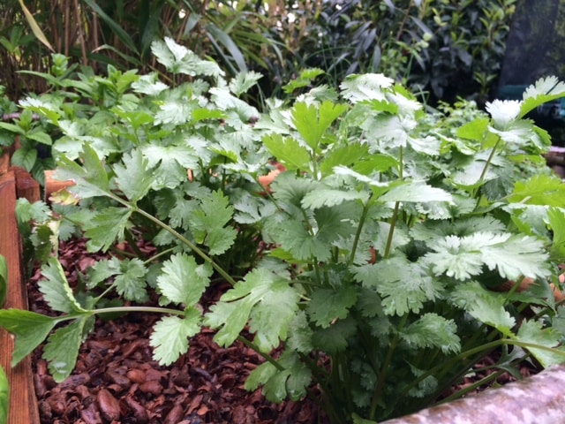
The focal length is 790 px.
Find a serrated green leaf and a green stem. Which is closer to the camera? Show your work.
Serrated green leaf: pixel (488, 255), depth ≈ 42.9 cm
Green stem: pixel (177, 237), depth ≈ 52.6 cm
Compare the depths: 42.9 < 52.6
Answer: serrated green leaf
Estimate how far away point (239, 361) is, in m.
0.641
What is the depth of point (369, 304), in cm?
47.4
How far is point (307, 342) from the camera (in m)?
0.498
